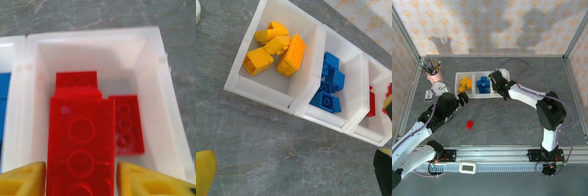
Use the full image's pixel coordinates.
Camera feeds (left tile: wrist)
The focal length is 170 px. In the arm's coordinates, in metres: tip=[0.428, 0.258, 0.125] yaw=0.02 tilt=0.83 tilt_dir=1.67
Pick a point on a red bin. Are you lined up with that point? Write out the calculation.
Red bin: at (155, 80)
Spot straight below the gripper: (82, 170)
Gap right in the picture: about 0.059 m
Gap up in the picture: about 0.071 m
Picture right, in the arm's axes = (cos(yaw), sin(yaw)) = (cos(0.02), sin(0.02)) = (1.000, 0.020)
Picture up, in the arm's axes = (-sin(yaw), cos(yaw)) = (-0.020, 1.000)
Move = gap right * picture right + gap up * picture up = 0.059 * (1.000, 0.020) + 0.071 * (-0.020, 1.000) = (0.058, 0.072) m
Goal = tip + move = (0.428, 0.258) + (0.058, 0.072) = (0.486, 0.330) m
Length of the move = sqrt(0.058^2 + 0.072^2) = 0.092 m
Lined up (within 0.02 m)? 0.092 >= 0.02, so no
